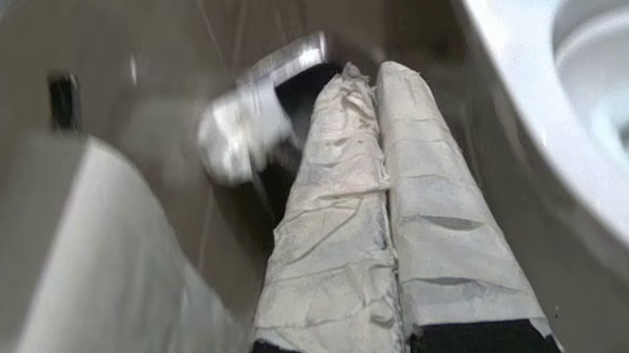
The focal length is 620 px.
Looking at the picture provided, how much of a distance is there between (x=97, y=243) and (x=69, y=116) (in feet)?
0.22

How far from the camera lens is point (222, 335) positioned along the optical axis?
36.6 centimetres

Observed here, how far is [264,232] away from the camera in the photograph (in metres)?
0.91

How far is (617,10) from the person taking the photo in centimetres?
63.2

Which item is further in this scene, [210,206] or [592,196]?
[210,206]

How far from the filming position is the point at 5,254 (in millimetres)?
228

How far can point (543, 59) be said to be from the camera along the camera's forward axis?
53.3 centimetres

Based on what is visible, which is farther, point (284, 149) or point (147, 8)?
point (284, 149)

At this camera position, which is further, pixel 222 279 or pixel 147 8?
pixel 222 279

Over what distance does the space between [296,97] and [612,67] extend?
1.245 ft

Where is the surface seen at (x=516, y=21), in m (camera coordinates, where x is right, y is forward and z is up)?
(0.189, 0.566, 0.146)

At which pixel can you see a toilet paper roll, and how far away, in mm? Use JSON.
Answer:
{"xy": [84, 283], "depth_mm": 238}

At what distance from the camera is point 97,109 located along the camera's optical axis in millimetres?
459

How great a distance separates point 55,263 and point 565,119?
15.83 inches

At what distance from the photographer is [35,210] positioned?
242mm

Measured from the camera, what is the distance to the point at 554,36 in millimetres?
583

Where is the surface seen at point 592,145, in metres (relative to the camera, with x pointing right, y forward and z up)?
(0.211, 0.467, 0.024)

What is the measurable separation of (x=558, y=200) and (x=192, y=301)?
1.000ft
